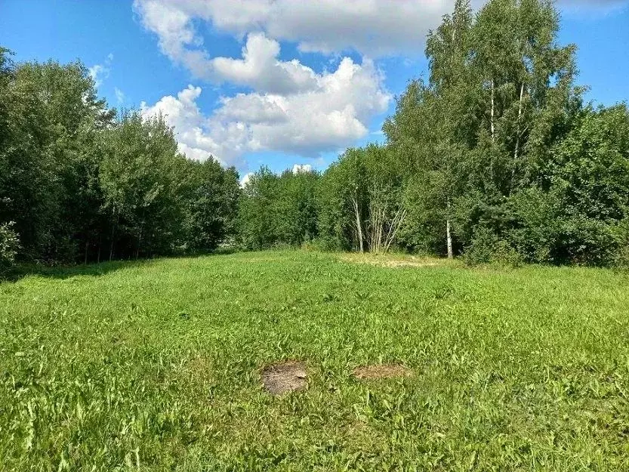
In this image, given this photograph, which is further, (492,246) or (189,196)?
(189,196)

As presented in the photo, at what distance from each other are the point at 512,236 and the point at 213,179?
124ft

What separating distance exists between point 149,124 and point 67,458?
36335mm

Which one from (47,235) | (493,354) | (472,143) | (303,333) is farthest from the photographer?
(472,143)

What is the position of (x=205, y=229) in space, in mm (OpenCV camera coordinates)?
(-13316, -832, 49156)

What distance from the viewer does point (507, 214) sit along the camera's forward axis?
21.8 metres

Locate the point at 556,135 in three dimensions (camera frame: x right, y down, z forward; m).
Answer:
(13.53, -5.61, 22.41)

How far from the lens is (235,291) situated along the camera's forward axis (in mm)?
11680

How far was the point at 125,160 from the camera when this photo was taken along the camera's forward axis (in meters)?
26.8

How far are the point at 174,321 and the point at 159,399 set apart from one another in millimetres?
3872

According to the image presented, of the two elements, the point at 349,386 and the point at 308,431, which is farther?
the point at 349,386

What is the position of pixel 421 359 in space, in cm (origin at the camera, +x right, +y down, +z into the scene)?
(170, 196, 635)

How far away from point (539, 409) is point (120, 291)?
36.1 feet

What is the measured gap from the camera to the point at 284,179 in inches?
1986

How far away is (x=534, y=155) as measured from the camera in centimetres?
2162

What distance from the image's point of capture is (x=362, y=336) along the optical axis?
735 cm

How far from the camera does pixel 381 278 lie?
1431cm

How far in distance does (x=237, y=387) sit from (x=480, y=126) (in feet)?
73.1

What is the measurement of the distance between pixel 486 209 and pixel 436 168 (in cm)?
550

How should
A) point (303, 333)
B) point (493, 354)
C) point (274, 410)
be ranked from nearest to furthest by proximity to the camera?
point (274, 410), point (493, 354), point (303, 333)

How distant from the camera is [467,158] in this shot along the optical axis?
74.6ft

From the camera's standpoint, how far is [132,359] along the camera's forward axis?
20.5ft

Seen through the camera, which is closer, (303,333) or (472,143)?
(303,333)
